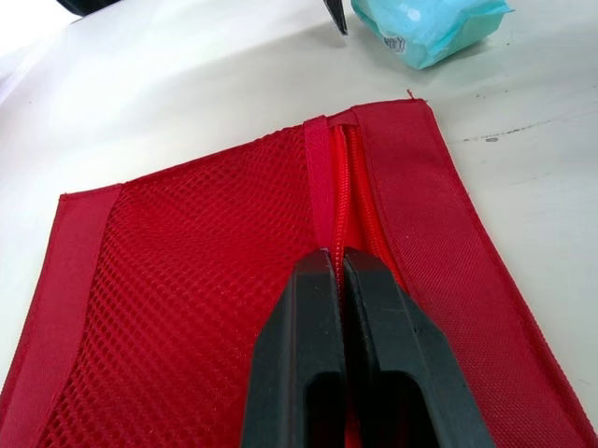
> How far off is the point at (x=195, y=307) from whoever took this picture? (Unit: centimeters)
Somewhere near 11.7 centimeters.
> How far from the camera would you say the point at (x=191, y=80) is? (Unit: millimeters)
Its depth is about 243 millimeters.
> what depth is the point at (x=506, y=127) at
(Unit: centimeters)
Roughly 13.4 centimeters.
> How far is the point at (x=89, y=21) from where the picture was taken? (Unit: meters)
0.460 meters from the camera.
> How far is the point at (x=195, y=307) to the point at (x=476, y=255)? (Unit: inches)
Around 3.4 inches, point to point.
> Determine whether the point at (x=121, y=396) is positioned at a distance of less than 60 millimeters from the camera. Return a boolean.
False
